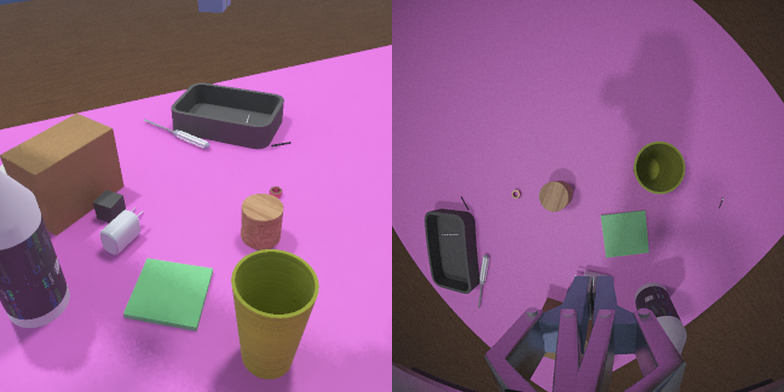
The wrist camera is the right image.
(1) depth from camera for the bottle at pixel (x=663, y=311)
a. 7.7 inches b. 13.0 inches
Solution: b.
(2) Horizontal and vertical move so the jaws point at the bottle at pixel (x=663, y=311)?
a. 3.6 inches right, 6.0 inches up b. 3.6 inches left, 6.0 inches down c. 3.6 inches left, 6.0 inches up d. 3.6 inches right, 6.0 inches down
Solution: d.
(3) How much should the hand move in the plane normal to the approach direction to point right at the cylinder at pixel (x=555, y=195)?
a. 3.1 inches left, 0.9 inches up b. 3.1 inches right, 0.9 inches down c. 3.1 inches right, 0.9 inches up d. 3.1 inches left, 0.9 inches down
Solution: a.
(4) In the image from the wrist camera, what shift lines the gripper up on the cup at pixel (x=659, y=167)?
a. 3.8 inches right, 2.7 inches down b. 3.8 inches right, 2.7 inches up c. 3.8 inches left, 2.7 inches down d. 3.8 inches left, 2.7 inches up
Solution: b.
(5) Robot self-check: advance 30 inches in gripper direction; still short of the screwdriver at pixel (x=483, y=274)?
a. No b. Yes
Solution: a.
